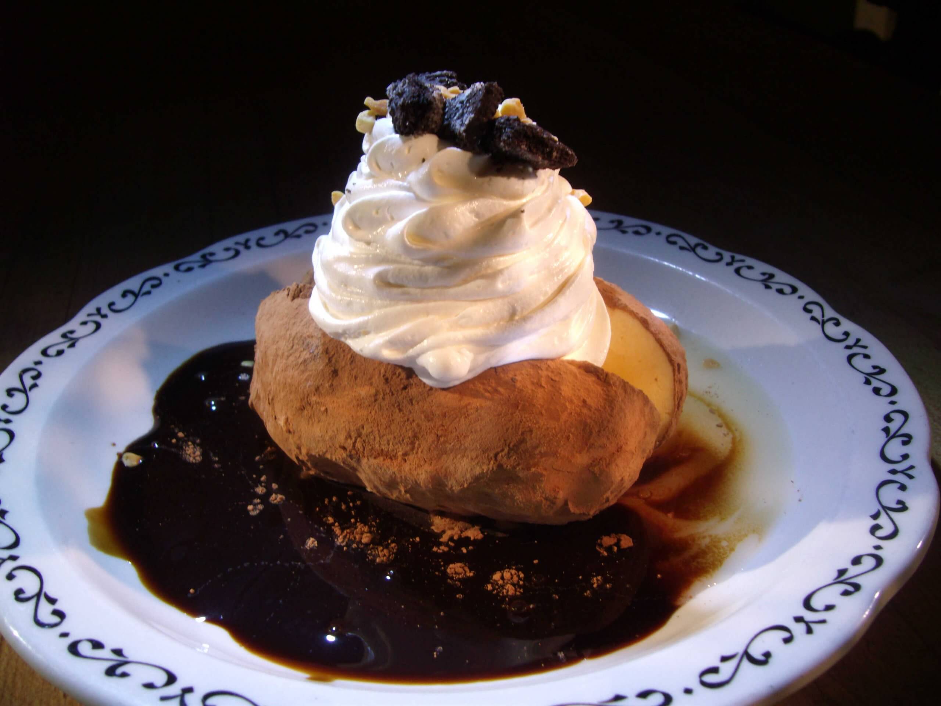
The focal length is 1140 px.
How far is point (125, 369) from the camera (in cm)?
37.9
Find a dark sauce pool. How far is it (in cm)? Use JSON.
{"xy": [360, 557], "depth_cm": 31.2}
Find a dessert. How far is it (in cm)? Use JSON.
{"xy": [464, 324], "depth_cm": 29.4}
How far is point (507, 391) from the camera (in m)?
0.296
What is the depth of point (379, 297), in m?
0.301
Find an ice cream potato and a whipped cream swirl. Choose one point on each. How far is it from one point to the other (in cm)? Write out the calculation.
Ice cream potato: pixel (475, 419), depth ~ 29.6 cm
Whipped cream swirl: pixel (456, 261), depth ~ 29.5 cm
Gap in the image plane ~ 4.1 cm
Depth gap = 29.6 - 29.5 = 0.1 cm
Distance = sqrt(gap in the image plane**2 + depth gap**2) = sqrt(4.1**2 + 0.1**2) = 4.1 cm
